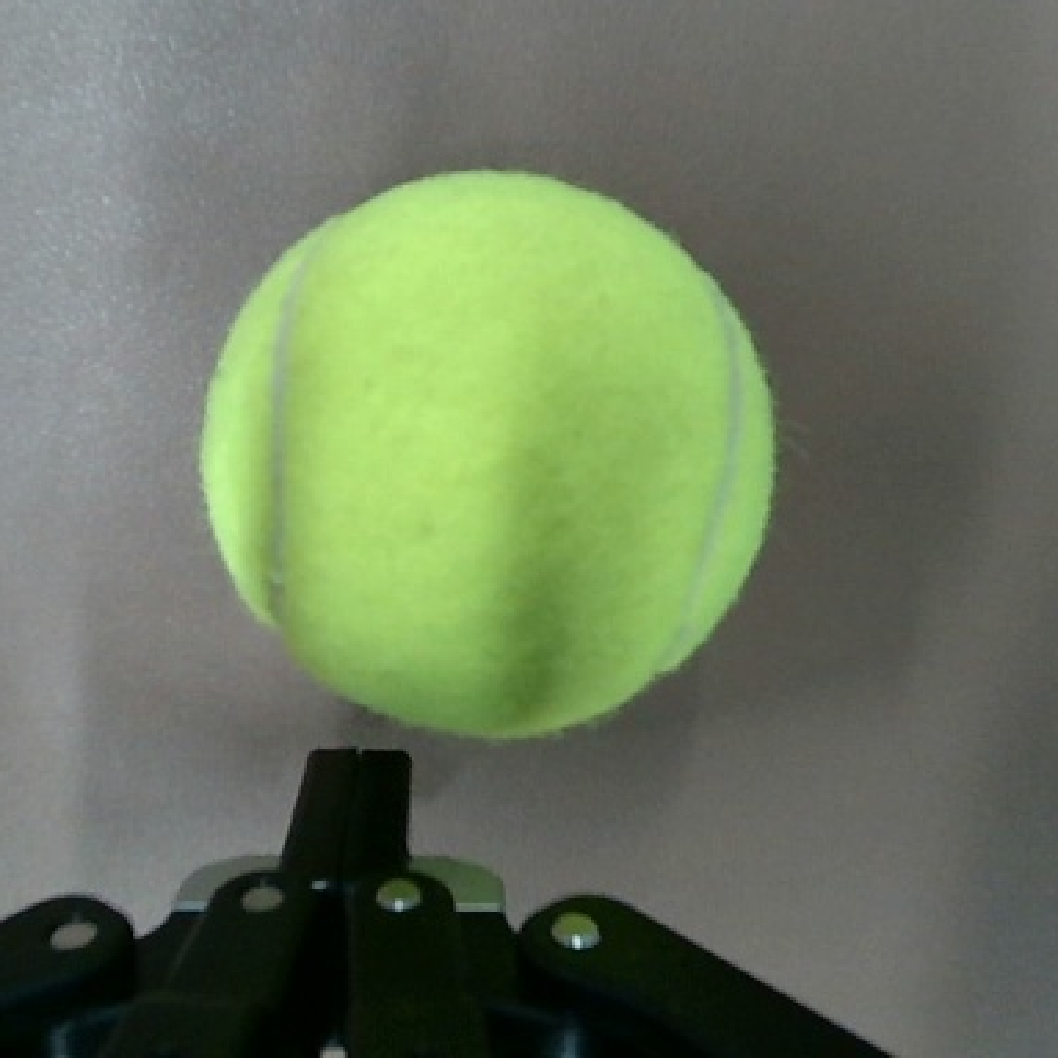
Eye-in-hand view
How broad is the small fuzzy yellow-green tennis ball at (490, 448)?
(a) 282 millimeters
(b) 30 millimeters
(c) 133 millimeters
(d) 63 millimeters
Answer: (d) 63 millimeters
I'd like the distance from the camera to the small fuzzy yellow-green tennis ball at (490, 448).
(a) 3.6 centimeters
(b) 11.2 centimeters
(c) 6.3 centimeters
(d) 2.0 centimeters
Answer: (b) 11.2 centimeters
